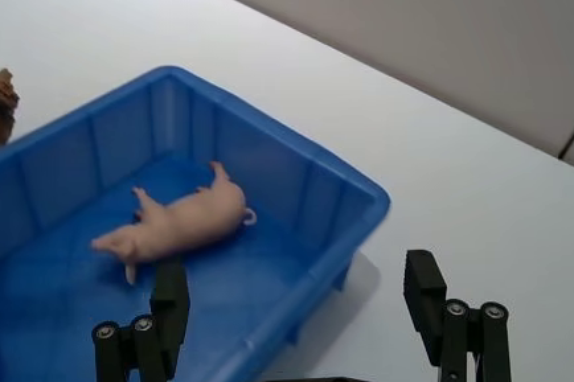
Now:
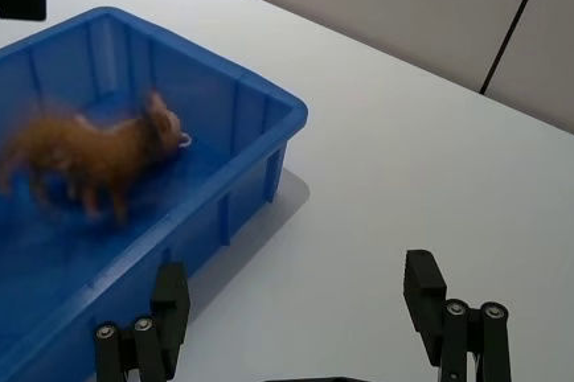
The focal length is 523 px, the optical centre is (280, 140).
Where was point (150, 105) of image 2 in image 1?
[212, 176]
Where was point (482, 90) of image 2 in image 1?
[561, 155]
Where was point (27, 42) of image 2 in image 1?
[86, 111]
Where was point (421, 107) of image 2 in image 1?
[496, 176]
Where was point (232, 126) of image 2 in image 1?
[300, 203]
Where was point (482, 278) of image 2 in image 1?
out of view
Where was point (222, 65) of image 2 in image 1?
[295, 141]
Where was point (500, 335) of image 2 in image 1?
on the gripper
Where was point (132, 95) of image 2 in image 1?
[191, 157]
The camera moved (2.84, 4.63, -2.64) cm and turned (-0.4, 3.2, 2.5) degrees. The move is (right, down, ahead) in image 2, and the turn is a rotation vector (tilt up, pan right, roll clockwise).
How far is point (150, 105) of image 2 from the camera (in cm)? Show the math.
Match in image 1: (212, 176)
Lens distortion: small
Without the rotation = (212, 176) rotated by (0.4, -3.2, -2.5) degrees = (184, 176)
Shift in y = 176 - 105 = 71 px
Pixels from centre = 176 - 140 = 36 px
Depth = (focal length · move down - pixels from centre · move ahead) / shift = (523 · 4.63 - 36 · (-2.64)) / 71 = (2421.49 - (-95.04)) / 71 = 2516.53 / 71 = 35.4 cm
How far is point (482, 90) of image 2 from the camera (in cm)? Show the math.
Match in image 1: (561, 155)
Lens distortion: small
Without the rotation = (561, 155) rotated by (0.4, -3.2, -2.5) degrees = (525, 140)
Shift in y = 140 - 90 = 50 px
Pixels from centre = 140 - 140 = 0 px
Depth = (focal length · move down - pixels from centre · move ahead) / shift = (523 · 4.63 - 0 · (-2.64)) / 50 = (2421.49 - 0) / 50 = 2421.49 / 50 = 48.4 cm
